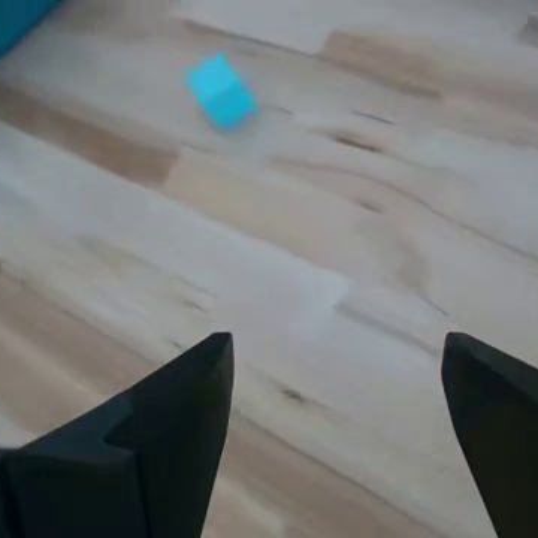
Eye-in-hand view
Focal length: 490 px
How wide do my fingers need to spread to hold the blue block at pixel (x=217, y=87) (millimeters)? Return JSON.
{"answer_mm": 31}
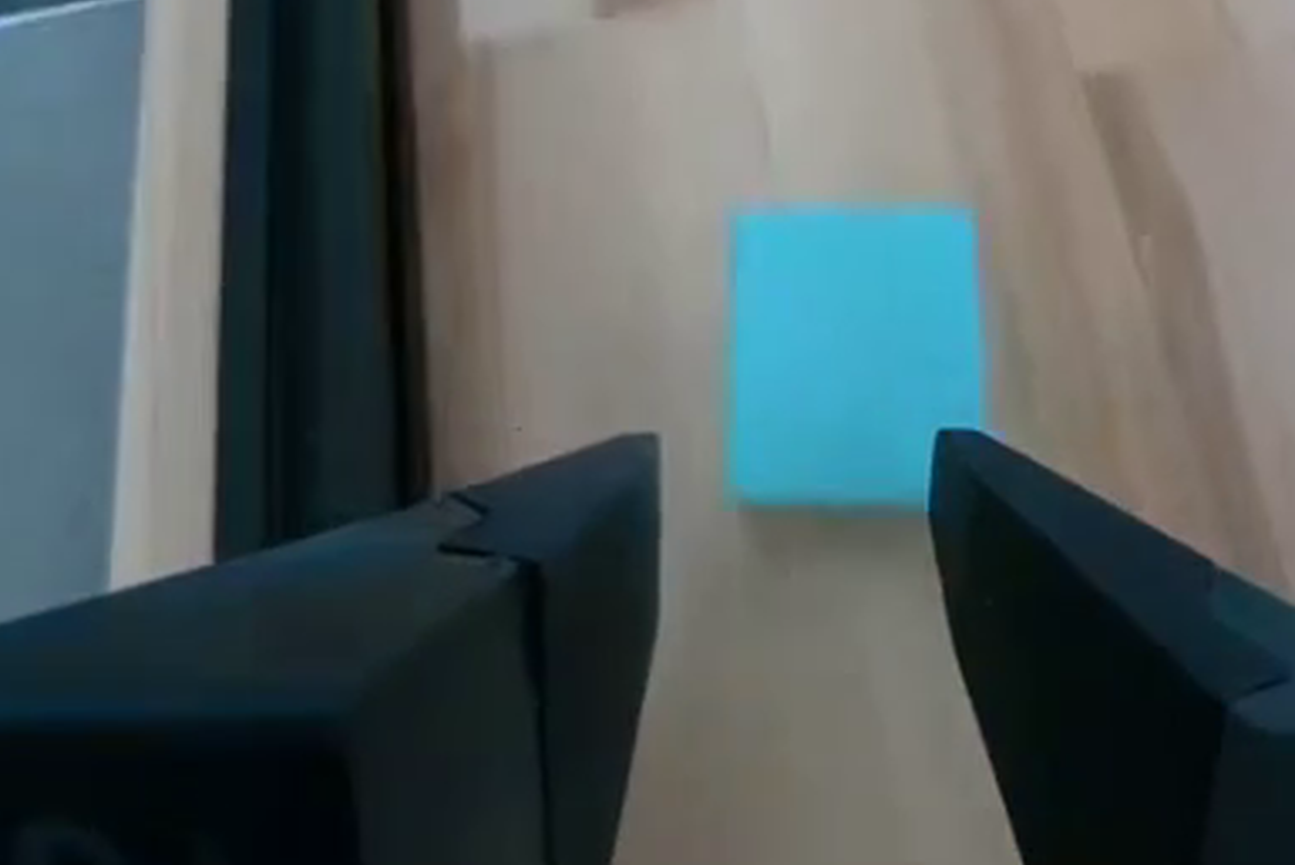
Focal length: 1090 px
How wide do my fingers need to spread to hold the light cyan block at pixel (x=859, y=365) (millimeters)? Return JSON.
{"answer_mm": 28}
